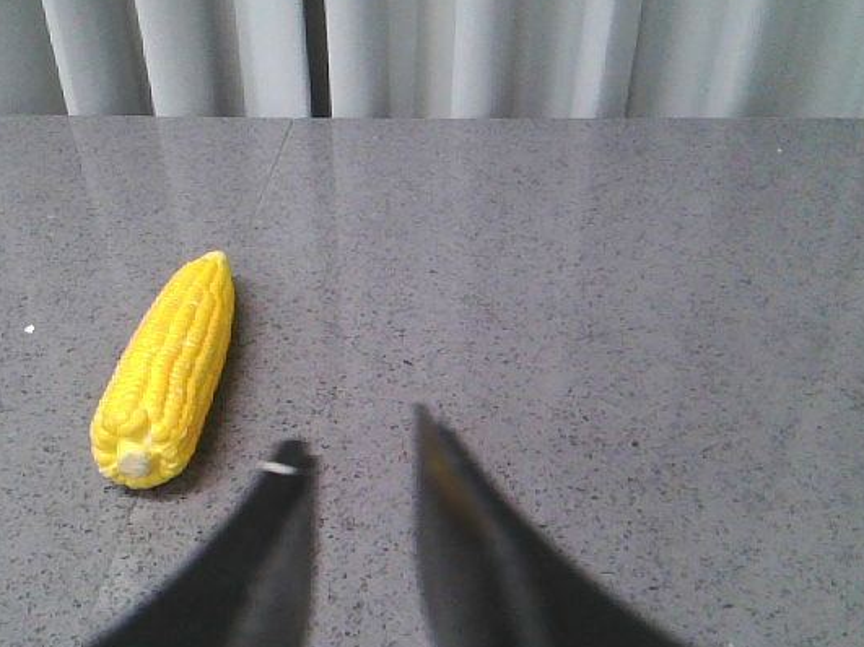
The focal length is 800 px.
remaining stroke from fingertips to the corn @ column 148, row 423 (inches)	8
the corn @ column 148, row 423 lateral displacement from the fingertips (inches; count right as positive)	-4
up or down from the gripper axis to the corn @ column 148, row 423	down
